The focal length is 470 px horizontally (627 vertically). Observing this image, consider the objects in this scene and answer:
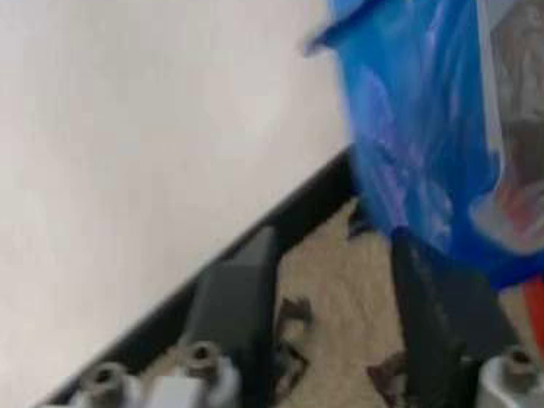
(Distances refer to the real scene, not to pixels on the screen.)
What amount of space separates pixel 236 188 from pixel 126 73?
14.8cm

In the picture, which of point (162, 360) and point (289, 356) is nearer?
point (289, 356)

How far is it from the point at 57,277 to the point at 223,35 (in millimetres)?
281

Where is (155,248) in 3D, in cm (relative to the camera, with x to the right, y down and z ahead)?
(-13.5, 4.0, 56.4)

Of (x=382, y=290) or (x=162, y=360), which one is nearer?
(x=382, y=290)

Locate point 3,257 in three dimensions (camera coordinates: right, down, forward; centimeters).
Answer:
(-29.4, 4.5, 53.9)

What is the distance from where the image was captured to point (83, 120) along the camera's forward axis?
50.2cm

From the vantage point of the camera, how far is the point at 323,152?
0.557 m

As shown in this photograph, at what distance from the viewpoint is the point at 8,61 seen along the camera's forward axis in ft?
1.554

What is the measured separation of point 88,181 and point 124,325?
147 mm

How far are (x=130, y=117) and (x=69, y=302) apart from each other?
19.0 cm

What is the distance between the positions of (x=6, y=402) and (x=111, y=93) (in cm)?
33.9

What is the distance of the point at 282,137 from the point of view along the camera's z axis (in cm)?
54.3

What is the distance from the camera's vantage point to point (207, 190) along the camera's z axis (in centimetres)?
54.9

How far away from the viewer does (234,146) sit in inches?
21.16

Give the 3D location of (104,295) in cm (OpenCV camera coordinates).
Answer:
(-19.9, 8.2, 57.5)

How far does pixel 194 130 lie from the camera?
524mm

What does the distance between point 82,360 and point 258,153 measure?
0.296 m

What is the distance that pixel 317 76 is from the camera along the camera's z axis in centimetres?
52.5

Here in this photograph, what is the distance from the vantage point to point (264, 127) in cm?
53.6
